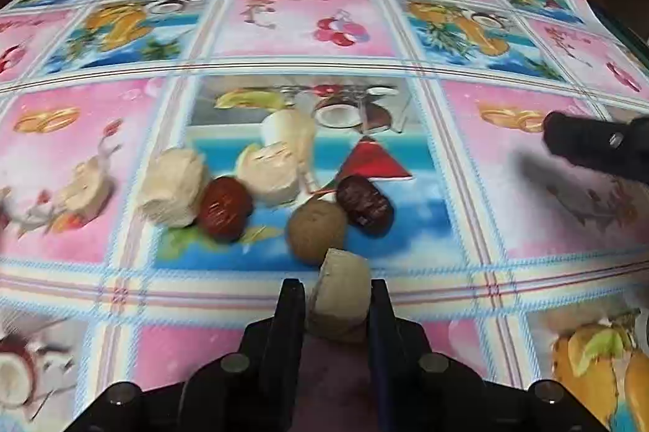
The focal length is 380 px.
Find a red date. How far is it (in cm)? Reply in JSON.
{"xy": [225, 208], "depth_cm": 13.6}
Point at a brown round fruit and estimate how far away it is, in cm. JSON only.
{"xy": [318, 233], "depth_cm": 13.0}
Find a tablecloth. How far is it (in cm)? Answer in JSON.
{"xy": [462, 169], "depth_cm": 17.7}
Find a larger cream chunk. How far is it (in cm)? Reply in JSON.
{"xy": [173, 186], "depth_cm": 13.1}
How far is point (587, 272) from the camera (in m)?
0.14
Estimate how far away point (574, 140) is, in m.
0.13
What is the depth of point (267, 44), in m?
0.24
